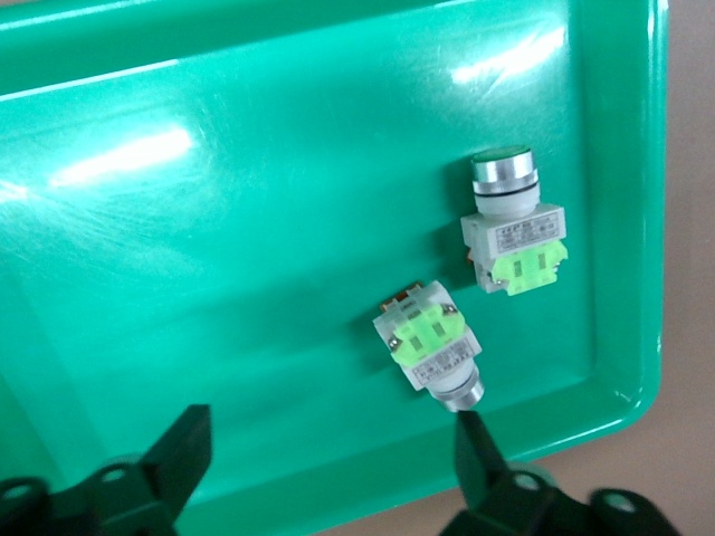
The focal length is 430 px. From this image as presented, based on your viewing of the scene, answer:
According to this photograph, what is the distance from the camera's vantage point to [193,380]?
0.697 feet

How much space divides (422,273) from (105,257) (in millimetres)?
146

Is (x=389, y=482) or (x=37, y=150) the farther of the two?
(x=389, y=482)

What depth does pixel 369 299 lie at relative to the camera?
0.712ft

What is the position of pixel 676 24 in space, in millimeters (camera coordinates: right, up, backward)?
(151, 119, -206)

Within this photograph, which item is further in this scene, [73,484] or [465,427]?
[73,484]

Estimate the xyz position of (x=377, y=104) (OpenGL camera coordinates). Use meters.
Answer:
(0.007, 0.074, -0.189)

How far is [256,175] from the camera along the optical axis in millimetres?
189

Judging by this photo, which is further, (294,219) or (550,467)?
(550,467)

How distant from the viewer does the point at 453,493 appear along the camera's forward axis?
0.881ft

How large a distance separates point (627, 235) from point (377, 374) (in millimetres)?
145

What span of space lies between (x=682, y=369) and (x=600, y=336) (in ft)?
0.254

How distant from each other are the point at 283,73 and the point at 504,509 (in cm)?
17.1

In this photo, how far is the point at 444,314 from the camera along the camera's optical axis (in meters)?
0.196

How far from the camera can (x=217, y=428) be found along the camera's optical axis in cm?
22.3

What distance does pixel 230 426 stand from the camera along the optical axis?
22.4 centimetres

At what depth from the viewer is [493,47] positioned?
0.192m

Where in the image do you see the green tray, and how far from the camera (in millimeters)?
(223,223), 193 millimeters
